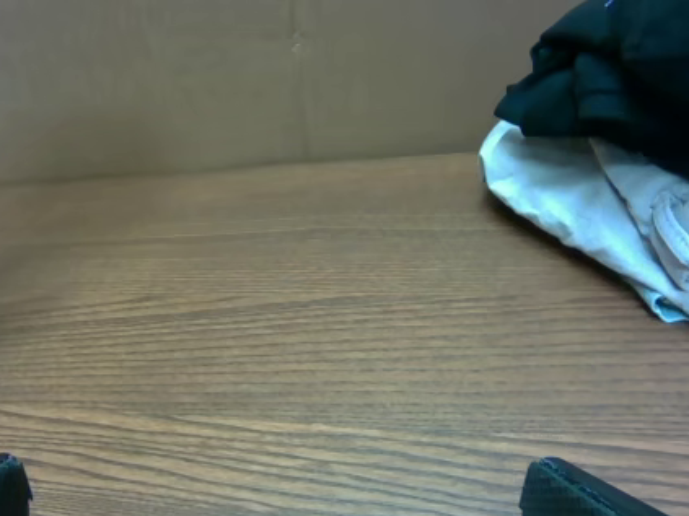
do i go right to grab the black clothes at (670,82)? (Y/N) Y
Gripper-frame vertical error to the black clothes at (670,82)? Give it in cm. Number only. Count down as positive. -5.7
Along the tool's pointing axis, how far past the tip is the black clothes at (670,82)? Give it in cm. Number only. 23.1
